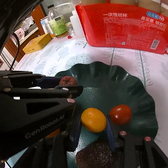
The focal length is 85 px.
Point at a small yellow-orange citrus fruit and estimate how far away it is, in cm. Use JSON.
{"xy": [93, 119], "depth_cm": 10.4}
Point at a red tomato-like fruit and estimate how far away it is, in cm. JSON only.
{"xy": [120, 114], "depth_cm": 11.7}
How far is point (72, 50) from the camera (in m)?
0.26
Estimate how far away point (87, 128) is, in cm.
10.8
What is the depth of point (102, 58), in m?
0.21
